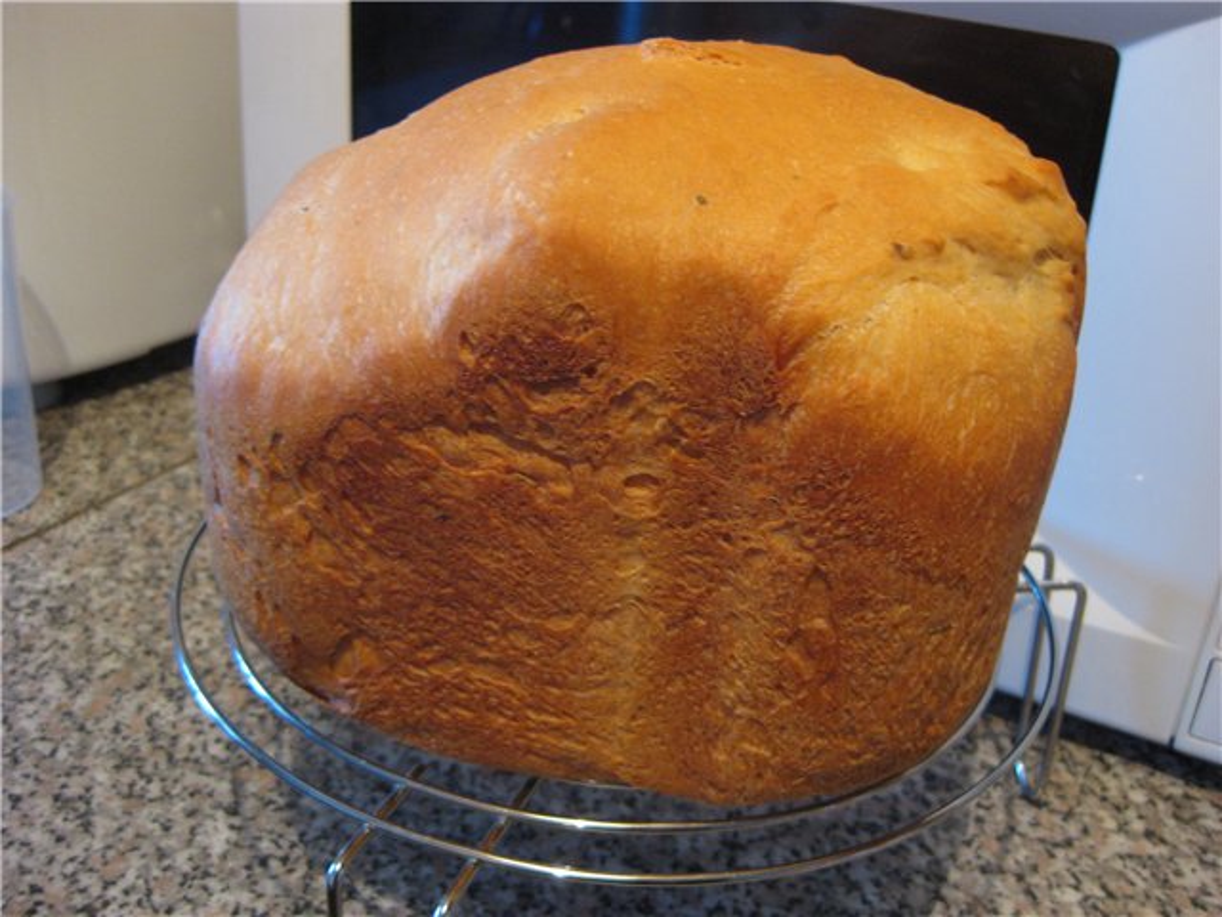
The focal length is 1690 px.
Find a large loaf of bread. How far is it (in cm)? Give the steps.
Pixel: (648, 415)
Endpoints: (205, 484), (1068, 354)
Span in pixels = sqrt((1068 - 205)**2 + (484 - 354)**2) = 873 px
True span ~ 18.2 cm
Depth = focal length * true span / span in pixels = 1690 * 18.2 / 873 = 35.2 cm
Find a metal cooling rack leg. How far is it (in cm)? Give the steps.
Pixel: (1056, 700)
Endpoints: (1028, 799), (1072, 583)
Span in pixels = sqrt((1072 - 1028)**2 + (799 - 583)**2) = 220 px
True span ~ 6.0 cm
Depth = focal length * true span / span in pixels = 1690 * 6.0 / 220 = 46.1 cm
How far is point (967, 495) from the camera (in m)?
0.343
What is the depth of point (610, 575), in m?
0.359
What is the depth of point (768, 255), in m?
0.332
